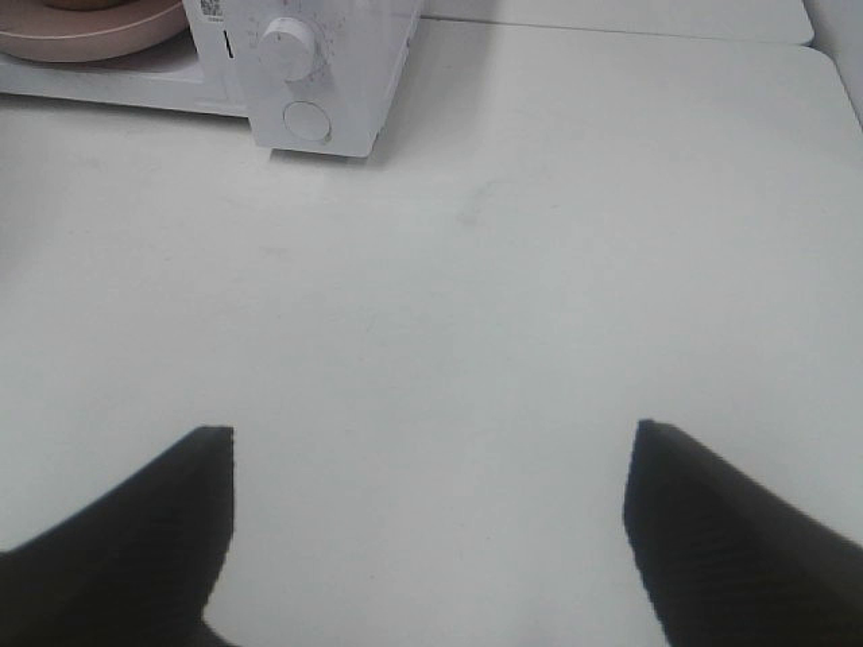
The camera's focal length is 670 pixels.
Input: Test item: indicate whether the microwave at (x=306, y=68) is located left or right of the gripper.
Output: left
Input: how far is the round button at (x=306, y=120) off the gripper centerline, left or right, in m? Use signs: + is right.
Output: -0.08
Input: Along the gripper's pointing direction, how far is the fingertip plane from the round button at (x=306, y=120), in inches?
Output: 16
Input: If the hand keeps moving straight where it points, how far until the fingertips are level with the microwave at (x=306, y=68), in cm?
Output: 37
